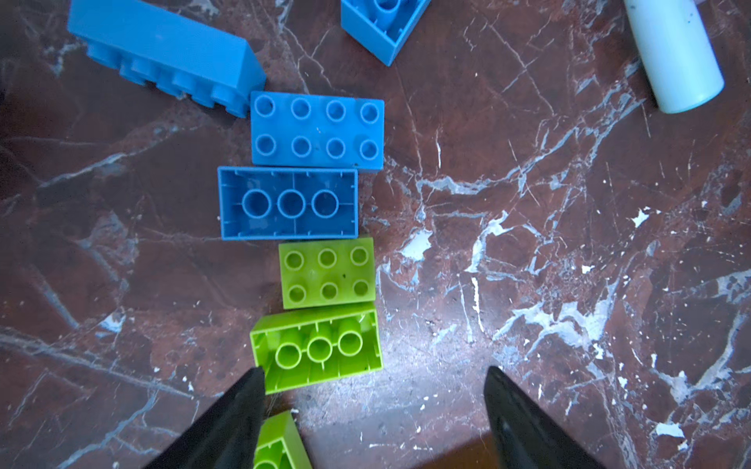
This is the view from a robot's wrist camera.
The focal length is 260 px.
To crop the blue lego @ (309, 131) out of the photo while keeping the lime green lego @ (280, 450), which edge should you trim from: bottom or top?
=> Top.
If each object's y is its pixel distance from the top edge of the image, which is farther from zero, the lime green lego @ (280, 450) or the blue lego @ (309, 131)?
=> The lime green lego.
